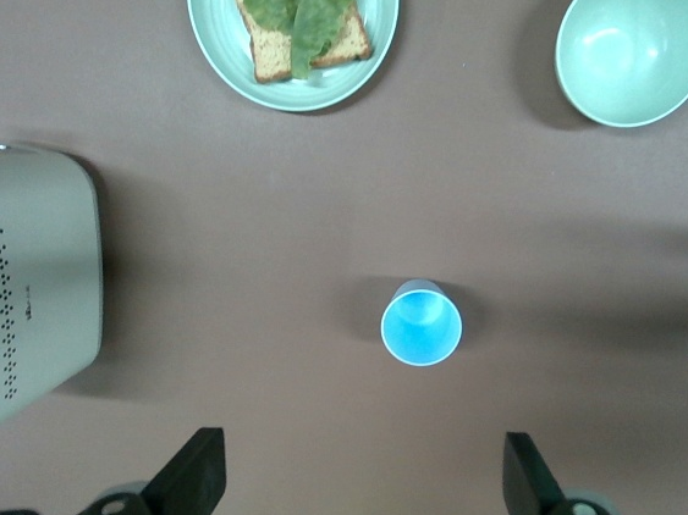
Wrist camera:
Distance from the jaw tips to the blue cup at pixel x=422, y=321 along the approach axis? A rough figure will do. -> about 369mm
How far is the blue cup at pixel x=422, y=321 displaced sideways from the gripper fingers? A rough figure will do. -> right 40mm
